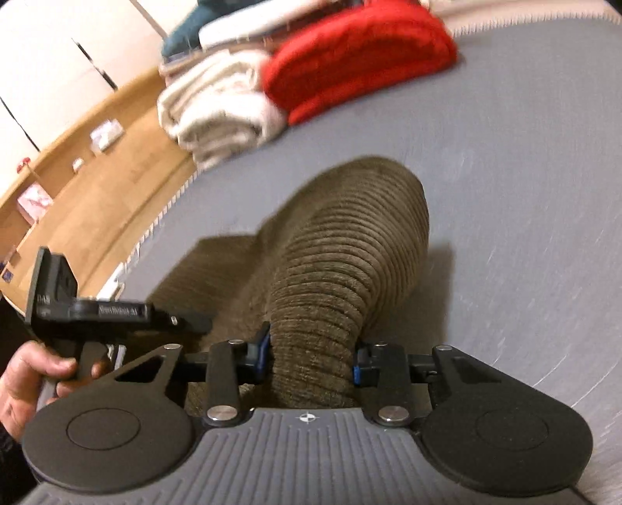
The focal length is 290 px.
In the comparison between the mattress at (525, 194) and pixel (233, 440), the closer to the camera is pixel (233, 440).
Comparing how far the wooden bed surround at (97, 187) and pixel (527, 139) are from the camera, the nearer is pixel (527, 139).
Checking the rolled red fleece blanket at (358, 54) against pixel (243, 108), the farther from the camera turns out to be pixel (243, 108).
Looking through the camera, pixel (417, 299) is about 236 millimetres away.
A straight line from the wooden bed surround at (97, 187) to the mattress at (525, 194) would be 1232 millimetres long.
